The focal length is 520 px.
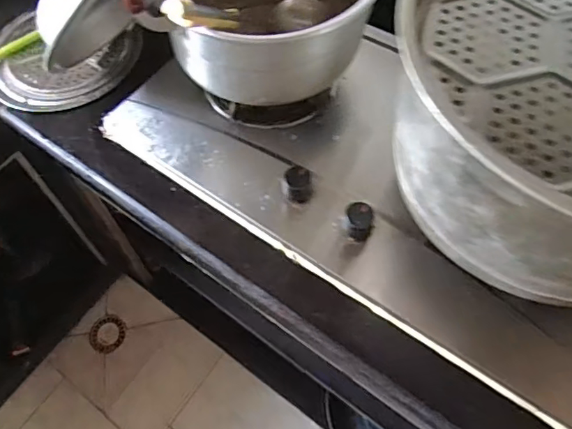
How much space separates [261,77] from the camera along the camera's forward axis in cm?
62.1

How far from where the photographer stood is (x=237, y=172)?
711mm

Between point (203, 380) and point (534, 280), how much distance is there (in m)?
0.99

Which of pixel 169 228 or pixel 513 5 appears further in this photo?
pixel 169 228

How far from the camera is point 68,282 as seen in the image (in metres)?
1.40

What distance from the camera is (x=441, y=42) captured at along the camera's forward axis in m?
0.46

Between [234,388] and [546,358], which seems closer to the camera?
[546,358]

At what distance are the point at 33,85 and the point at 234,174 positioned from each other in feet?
1.23

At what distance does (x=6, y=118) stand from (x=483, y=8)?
27.17 inches

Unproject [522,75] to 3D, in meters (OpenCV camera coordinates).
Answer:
(0.199, -0.119, 0.445)

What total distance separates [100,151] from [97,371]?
0.80m

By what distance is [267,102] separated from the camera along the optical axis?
64.6 cm

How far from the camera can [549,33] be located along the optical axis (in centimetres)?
46.4

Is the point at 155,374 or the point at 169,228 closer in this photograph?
the point at 169,228

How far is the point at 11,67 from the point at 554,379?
865 millimetres

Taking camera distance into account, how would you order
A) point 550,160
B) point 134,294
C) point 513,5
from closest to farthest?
point 550,160 → point 513,5 → point 134,294

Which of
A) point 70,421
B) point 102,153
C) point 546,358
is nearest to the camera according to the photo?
point 546,358

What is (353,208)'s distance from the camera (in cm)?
64.9

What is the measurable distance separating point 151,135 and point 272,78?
0.23 metres

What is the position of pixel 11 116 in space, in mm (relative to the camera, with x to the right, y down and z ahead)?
(-431, -154, 772)

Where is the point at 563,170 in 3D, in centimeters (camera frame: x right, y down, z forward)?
(20.6, -3.5, 40.5)

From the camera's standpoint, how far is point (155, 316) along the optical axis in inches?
58.20

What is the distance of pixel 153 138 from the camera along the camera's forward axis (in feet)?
2.44
